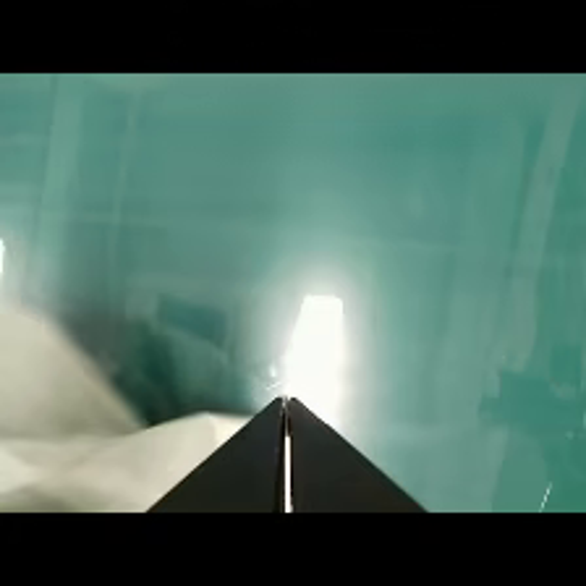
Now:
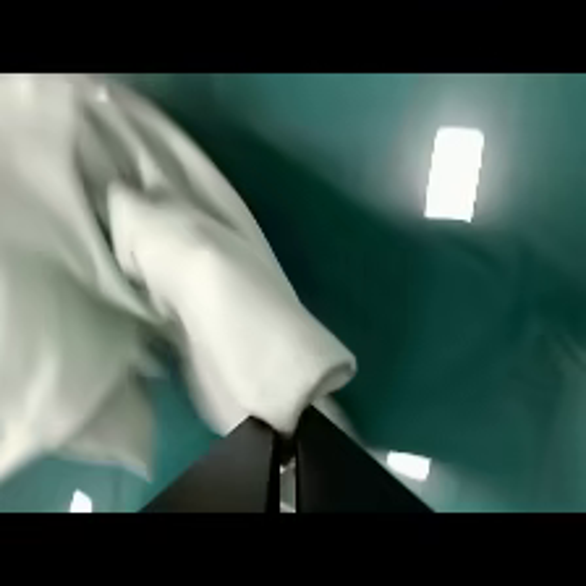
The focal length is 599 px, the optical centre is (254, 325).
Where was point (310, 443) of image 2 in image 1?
on the gripper
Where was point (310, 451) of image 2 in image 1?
on the gripper
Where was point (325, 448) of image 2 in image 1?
on the gripper
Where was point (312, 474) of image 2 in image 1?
on the gripper
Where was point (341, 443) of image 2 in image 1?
on the gripper
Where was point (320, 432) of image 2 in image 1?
on the gripper
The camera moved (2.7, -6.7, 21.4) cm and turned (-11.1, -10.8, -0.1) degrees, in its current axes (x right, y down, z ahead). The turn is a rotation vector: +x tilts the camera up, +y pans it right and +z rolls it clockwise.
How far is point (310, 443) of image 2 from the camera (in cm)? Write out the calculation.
Match in image 1: it moves with the camera, so can't triangulate
Depth ≈ 13.7 cm
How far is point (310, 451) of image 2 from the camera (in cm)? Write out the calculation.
Match in image 1: it moves with the camera, so can't triangulate
Depth ≈ 13.3 cm
